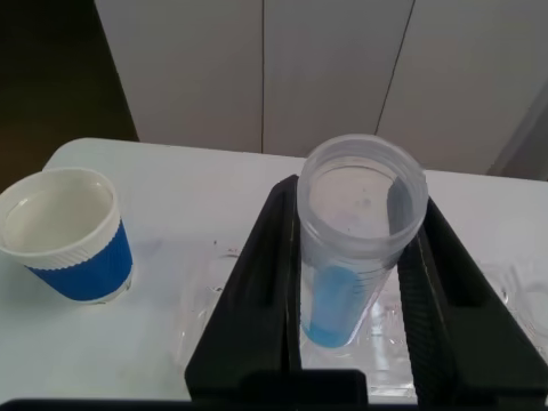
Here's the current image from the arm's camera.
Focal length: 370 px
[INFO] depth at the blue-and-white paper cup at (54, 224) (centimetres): 24
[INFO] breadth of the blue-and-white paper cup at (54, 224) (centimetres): 10
